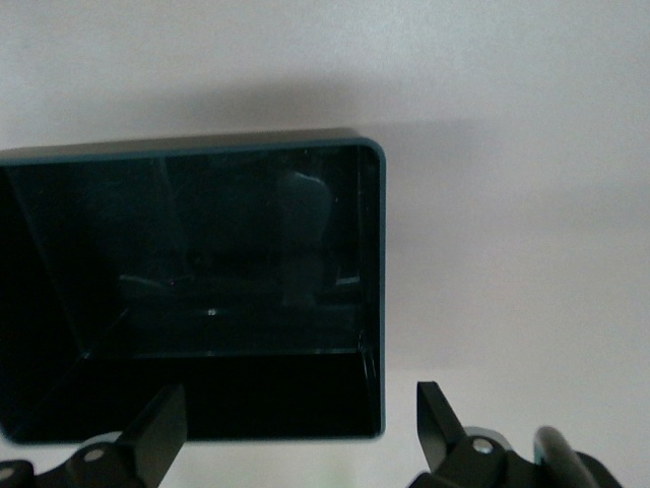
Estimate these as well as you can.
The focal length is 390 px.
Judging by eye, the spot at (x=128, y=278) is 15.3 in from the camera.
The distance from the camera to the spot at (x=529, y=414) is 17.5 in.
Looking through the camera, the spot at (x=241, y=311) is about 15.7 in away.
The distance separating the spot at (x=241, y=311) and the spot at (x=128, y=278) is roughly 4.6 in.
Relative to the camera, the spot at (x=35, y=203) sits at a depth of 13.8 in.
A string stretched from the spot at (x=362, y=277) to the spot at (x=608, y=262) would measure 9.0 in.
The z-distance from the camera to the spot at (x=608, y=262) is 14.2 in.
